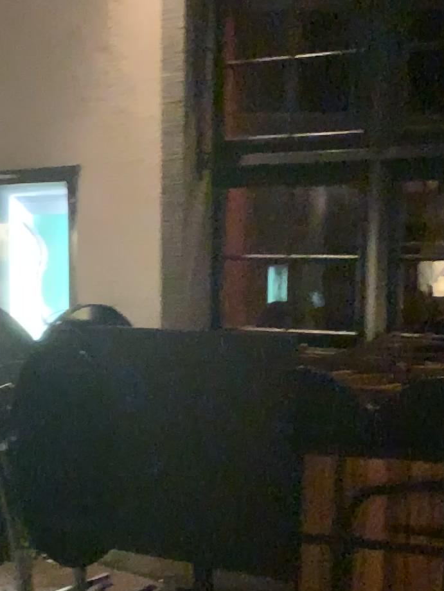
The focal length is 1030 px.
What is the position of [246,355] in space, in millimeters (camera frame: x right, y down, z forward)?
(77, 191, 3246)

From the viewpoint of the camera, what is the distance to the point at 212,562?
11.1 ft

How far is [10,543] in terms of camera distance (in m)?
3.66

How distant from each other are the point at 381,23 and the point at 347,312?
115cm

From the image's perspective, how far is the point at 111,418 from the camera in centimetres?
353

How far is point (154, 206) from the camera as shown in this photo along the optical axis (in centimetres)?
435

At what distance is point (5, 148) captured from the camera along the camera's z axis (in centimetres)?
499

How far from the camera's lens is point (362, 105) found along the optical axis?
418cm

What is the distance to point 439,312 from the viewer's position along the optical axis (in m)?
4.07

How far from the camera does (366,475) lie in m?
2.95

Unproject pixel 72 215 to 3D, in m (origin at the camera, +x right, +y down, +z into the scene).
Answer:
(-0.67, -0.36, 4.68)

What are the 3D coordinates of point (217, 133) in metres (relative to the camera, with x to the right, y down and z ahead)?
(-0.02, -0.69, 4.47)

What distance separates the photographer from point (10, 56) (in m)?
4.95
